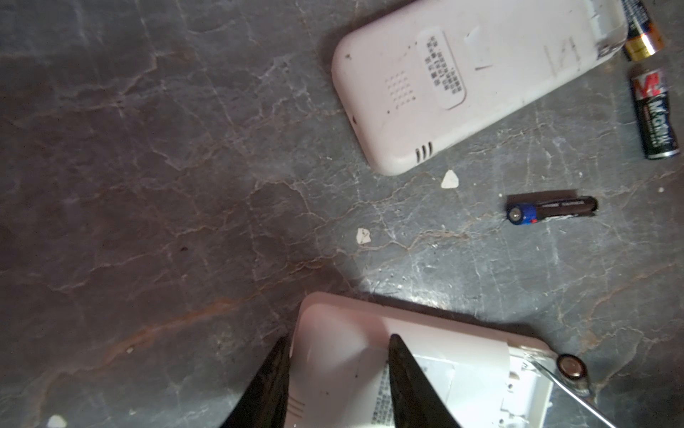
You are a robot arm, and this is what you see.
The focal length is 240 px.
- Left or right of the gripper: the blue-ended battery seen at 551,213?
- right
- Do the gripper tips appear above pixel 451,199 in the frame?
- no
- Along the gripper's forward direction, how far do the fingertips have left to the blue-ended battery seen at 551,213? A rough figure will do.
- 0.04 metres
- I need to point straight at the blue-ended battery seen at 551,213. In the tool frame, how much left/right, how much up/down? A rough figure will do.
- right: 0.10 metres, up: 0.04 metres
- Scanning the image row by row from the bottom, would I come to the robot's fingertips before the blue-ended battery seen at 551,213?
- yes
